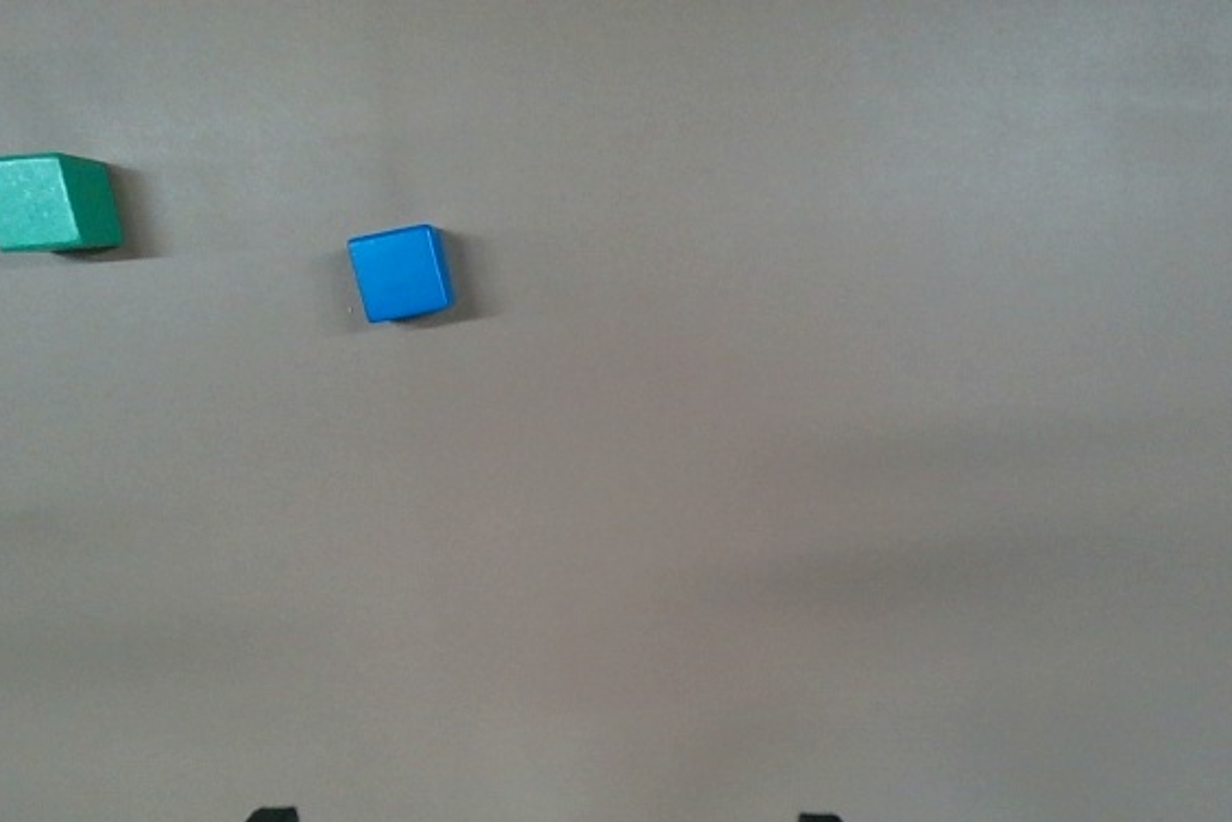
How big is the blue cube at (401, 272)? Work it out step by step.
Physical size: about 5.5 cm
Endpoints: (357, 284), (446, 262)
Size in the image = sqrt((446 - 357)^2 + (284 - 262)^2) = 92 px
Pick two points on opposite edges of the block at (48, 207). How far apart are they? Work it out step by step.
Physical size: about 5.1 cm
Endpoints: (45, 153), (51, 249)
Size in the image = sqrt((51 - 45)^2 + (249 - 153)^2) = 96 px
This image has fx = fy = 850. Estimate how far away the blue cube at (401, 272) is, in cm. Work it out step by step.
Distance from the camera = focal length * physical size / size in the image = 850 * 5.5 / 92 = 50.8 cm
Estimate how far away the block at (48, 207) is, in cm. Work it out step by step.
Distance from the camera = focal length * physical size / size in the image = 850 * 5.1 / 96 = 45.2 cm
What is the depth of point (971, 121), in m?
0.538
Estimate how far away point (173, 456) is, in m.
0.572
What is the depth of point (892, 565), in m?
0.627
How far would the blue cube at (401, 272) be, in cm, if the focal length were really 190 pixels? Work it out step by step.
Distance from the camera = focal length * physical size / size in the image = 190 * 5.5 / 92 = 11.4 cm
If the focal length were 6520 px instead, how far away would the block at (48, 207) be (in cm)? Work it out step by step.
Distance from the camera = focal length * physical size / size in the image = 6520 * 5.1 / 96 = 346.4 cm
